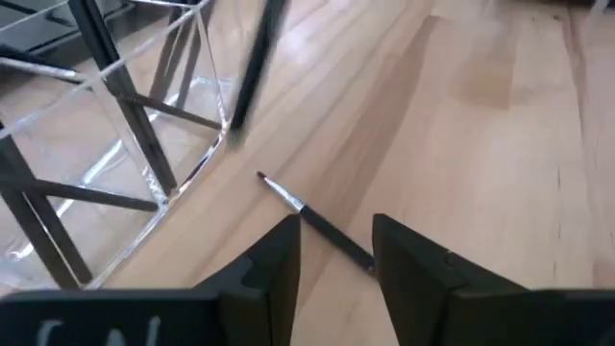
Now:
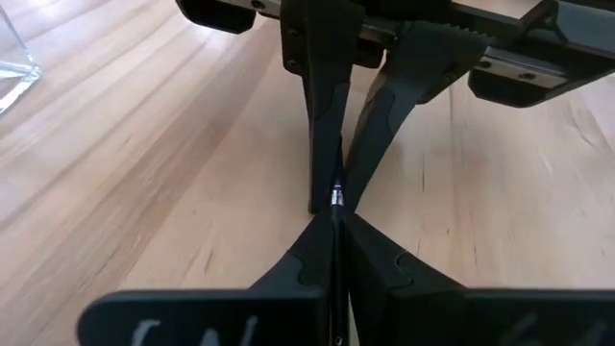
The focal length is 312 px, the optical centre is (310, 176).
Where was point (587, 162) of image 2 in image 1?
out of view
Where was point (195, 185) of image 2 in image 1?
[382, 168]
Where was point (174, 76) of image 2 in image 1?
[347, 91]
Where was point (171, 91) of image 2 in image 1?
[348, 103]
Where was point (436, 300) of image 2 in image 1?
on the gripper
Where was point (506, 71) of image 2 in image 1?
out of view
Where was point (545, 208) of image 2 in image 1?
out of view
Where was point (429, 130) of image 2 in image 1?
[558, 141]
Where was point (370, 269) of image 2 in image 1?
on the gripper
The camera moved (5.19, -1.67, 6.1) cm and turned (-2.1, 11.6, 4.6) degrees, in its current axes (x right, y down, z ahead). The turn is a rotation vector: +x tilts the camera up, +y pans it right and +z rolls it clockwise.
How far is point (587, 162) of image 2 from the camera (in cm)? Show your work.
Match in image 1: out of view, so can't triangulate
Depth by eye ≈ 16.4 cm
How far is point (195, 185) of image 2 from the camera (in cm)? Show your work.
Match in image 1: (382, 168)
Lens distortion: small
With the camera's turn undone = (382, 168) rotated by (2.1, -11.6, -4.6) degrees = (316, 154)
Parallax in x = 316 − 195 = 121 px
Pixels from centre = 316 − 310 = 6 px
Depth = (focal length × move right − pixels from centre × move ahead) ÷ parallax = (312 × 5.19 − 6 × 6.1) ÷ 121 = (1619.28 − 36.6) ÷ 121 = 1582.68 ÷ 121 = 13.1 cm
